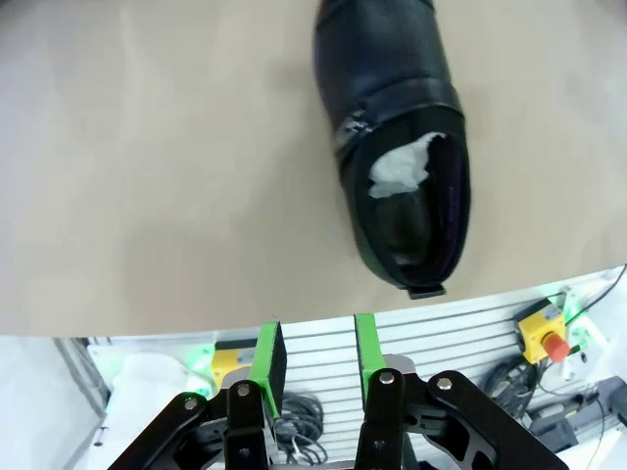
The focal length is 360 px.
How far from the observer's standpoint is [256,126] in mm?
267

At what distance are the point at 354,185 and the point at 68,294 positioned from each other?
32.3 cm

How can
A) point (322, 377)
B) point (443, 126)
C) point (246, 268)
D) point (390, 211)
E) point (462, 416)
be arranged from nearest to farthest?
point (462, 416), point (443, 126), point (390, 211), point (246, 268), point (322, 377)

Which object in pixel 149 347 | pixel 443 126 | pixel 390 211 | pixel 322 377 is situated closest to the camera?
pixel 443 126

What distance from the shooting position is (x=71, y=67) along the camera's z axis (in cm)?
23.3

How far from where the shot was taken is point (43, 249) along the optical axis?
29.6 centimetres

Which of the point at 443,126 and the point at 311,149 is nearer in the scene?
the point at 443,126

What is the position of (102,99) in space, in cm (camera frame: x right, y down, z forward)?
(-18.2, -12.1, 24.8)

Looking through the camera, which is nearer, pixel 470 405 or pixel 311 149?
pixel 470 405

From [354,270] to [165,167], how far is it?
188 mm

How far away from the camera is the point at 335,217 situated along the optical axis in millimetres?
299

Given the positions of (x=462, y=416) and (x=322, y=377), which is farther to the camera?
(x=322, y=377)

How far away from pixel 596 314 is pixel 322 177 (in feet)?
1.827

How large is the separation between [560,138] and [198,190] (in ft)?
1.116

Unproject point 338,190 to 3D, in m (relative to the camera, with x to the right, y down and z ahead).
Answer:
(0.019, -0.042, 0.290)

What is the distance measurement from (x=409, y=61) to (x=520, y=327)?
1.577 feet

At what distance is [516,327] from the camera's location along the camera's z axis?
0.521 metres

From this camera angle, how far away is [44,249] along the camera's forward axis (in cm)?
29.6

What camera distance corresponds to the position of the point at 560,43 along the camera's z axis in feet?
0.788

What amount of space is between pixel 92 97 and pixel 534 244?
44.2 centimetres

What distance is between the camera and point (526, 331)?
0.482 meters

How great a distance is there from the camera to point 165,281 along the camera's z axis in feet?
1.035

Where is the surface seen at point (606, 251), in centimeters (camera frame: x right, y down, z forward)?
(35.4, 1.2, 32.8)
